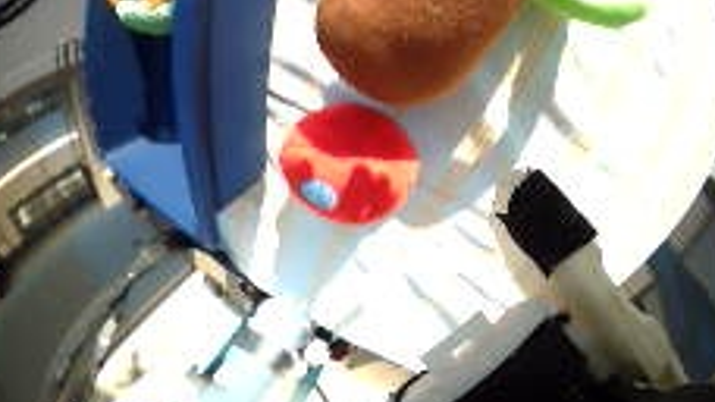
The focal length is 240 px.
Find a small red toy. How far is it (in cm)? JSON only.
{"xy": [349, 158], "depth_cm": 12.3}
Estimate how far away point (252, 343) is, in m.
0.333
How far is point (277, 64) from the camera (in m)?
0.177
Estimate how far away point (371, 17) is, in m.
0.073
